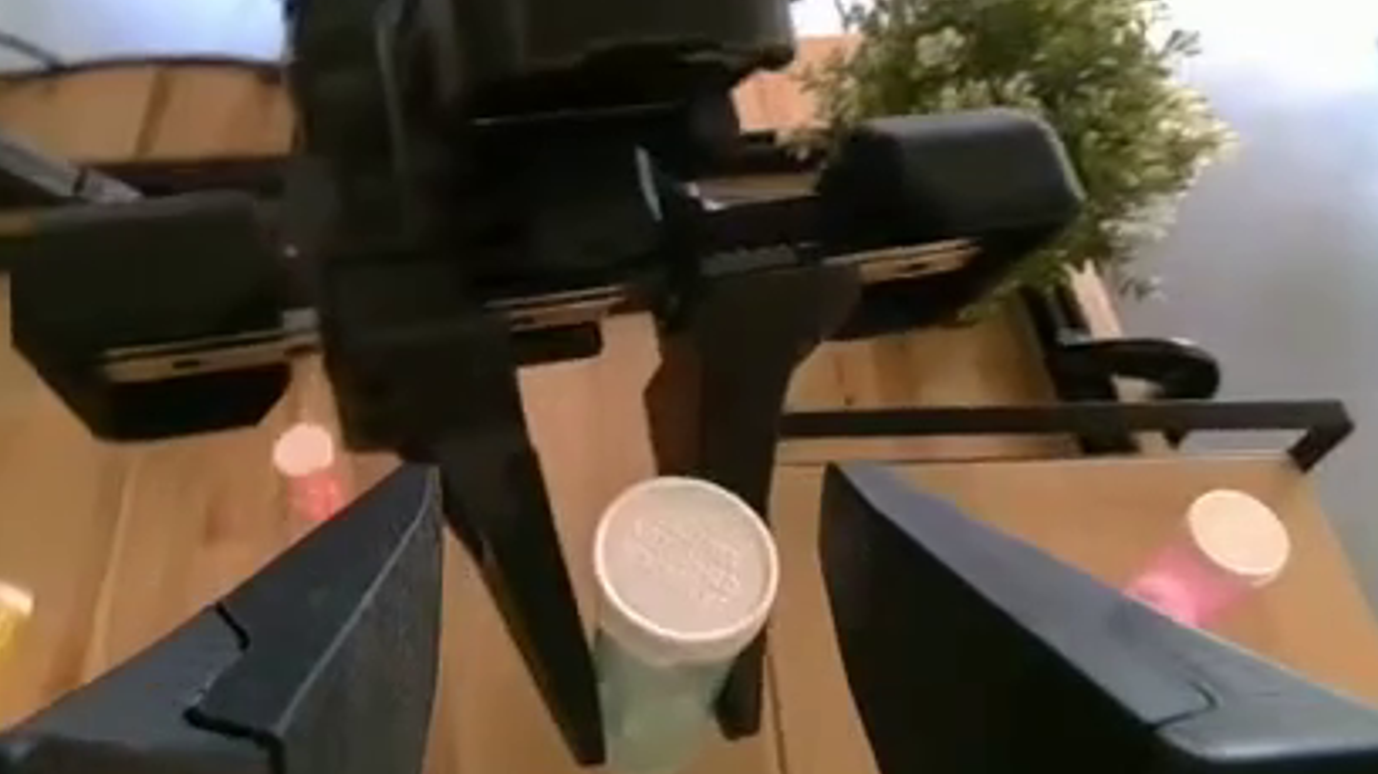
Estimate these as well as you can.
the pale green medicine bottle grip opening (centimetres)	2.3
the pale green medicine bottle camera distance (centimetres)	15.2
